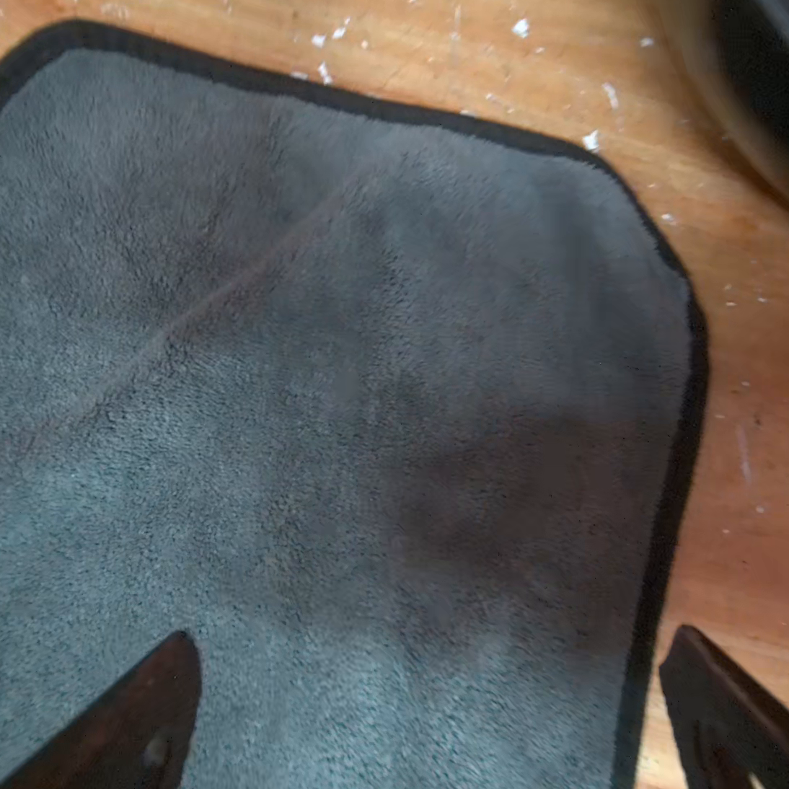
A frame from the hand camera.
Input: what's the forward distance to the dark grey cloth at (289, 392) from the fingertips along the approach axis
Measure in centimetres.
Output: 9.0
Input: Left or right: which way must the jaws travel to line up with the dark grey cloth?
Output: left
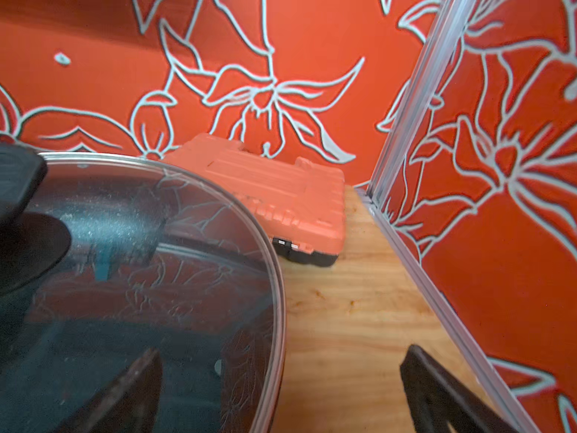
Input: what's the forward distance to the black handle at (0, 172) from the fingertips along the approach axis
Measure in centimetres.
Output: 5.6
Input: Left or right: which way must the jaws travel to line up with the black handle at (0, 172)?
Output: left
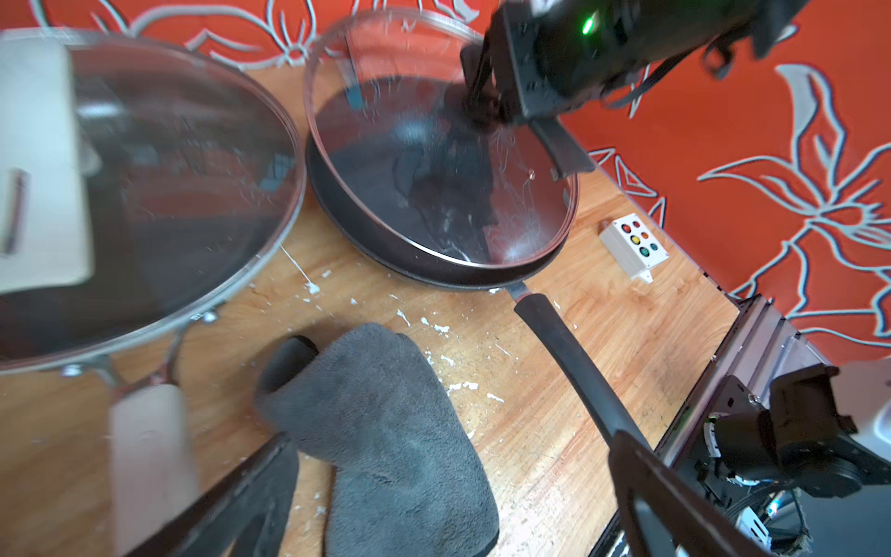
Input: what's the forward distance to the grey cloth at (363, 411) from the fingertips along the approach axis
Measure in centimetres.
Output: 9.6
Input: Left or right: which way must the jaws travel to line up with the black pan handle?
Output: right
